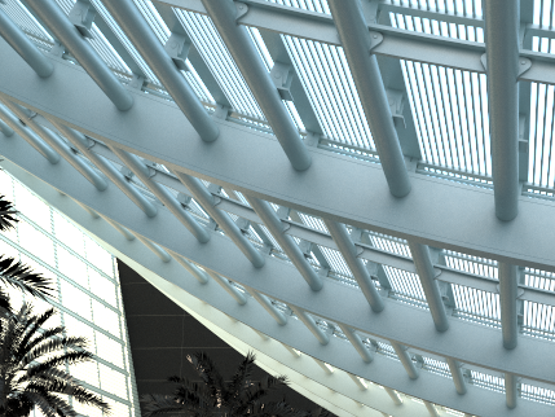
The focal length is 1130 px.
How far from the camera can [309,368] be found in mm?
29044

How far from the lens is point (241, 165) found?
1115 cm

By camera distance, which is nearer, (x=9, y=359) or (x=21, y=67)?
(x=21, y=67)

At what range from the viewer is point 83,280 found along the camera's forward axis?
132 ft

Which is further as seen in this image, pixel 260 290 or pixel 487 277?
pixel 260 290

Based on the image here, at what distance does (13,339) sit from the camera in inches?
973

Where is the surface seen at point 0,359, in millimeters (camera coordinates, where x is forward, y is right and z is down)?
(23328, -5769, 3011)

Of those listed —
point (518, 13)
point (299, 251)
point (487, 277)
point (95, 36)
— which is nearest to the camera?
point (518, 13)

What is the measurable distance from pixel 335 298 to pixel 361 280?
2005mm

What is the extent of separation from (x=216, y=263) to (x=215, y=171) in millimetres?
6332

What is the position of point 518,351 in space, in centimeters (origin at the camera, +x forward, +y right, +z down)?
(1612, 333, 197)

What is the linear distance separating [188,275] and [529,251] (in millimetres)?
14222

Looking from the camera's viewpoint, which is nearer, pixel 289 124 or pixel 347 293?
pixel 289 124

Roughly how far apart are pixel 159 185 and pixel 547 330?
18.7ft

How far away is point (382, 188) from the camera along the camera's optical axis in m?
10.8

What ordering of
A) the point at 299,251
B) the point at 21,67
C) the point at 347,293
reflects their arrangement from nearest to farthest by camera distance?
the point at 21,67, the point at 299,251, the point at 347,293

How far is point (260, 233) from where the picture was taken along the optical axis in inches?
664

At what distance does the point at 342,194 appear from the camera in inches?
428

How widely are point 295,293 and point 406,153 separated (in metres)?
6.47

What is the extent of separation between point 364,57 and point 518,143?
60.8 inches

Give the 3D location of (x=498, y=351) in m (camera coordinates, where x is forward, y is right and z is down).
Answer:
(16.17, 3.08, 1.98)

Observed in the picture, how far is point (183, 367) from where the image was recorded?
4299 centimetres

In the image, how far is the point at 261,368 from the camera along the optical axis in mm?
42351
